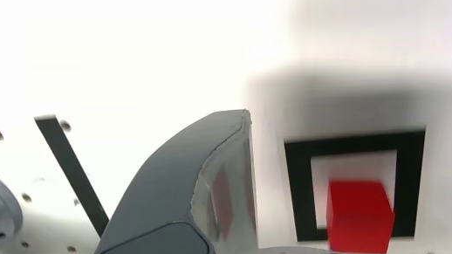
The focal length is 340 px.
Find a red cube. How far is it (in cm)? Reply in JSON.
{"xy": [359, 216], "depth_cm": 22.2}
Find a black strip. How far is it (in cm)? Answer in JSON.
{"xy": [50, 127], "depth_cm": 26.8}
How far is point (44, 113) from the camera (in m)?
0.262
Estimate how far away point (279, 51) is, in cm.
21.6
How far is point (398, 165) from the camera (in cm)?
24.9
